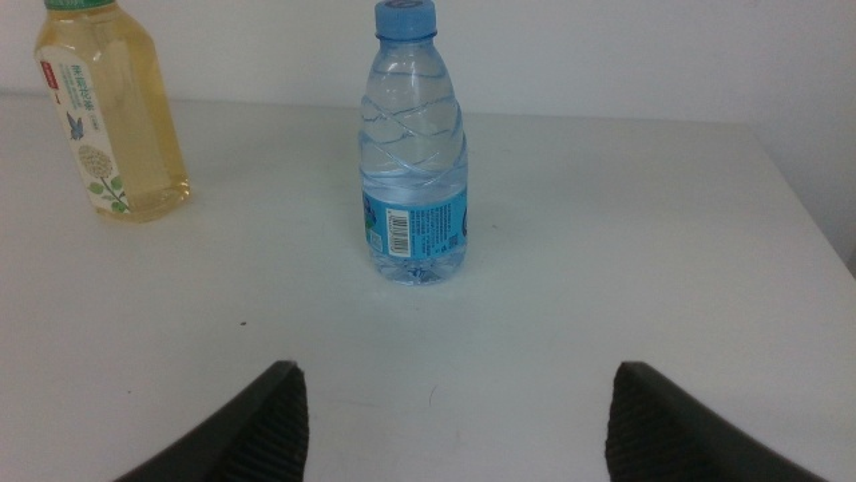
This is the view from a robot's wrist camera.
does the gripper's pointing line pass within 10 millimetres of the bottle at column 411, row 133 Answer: No
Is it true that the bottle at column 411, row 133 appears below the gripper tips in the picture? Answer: No
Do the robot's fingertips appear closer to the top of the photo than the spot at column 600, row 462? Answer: Yes
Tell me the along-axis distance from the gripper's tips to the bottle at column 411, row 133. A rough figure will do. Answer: About 23 centimetres
